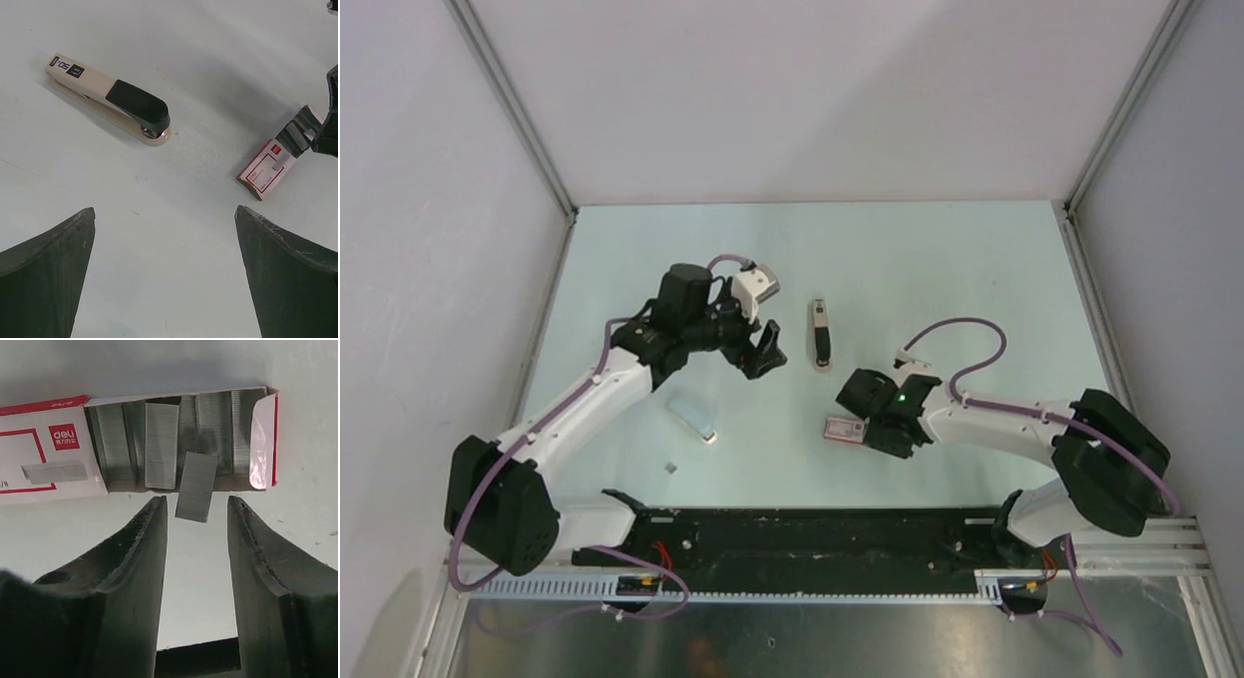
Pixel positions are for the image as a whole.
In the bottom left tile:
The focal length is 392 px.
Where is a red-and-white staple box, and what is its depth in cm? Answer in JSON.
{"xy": [11, 460], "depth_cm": 15.3}
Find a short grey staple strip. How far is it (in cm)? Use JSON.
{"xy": [195, 482], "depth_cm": 14.5}
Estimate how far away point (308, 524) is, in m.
0.171
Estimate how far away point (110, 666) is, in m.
0.064
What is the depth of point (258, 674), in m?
0.075
